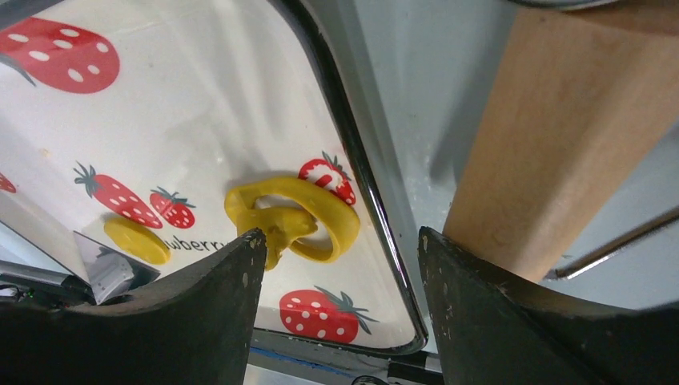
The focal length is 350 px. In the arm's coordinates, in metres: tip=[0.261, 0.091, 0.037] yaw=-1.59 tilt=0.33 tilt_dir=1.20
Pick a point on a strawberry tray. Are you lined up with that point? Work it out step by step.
Strawberry tray: at (178, 102)
Where the gripper would land: (355, 199)
Error right in the image ≈ -0.086 m
Error up in the image ≈ 0.037 m
Image right, in the arm's axes = (cos(yaw), sin(yaw)) = (cos(-1.59), sin(-1.59)) = (-0.019, -1.000)
Image up, in the arm's axes = (-sin(yaw), cos(yaw)) = (1.000, -0.019)
Move = error right × image right + error up × image up = -0.086 × (-0.019, -1.000) + 0.037 × (1.000, -0.019) = (0.039, 0.085) m
New position = tip + move = (0.261, 0.091) + (0.039, 0.085) = (0.300, 0.176) m
Length of the move = √(0.039² + 0.085²) = 0.094 m
Lined up (within 0.02 m)? 0.094 ≥ 0.02, so no
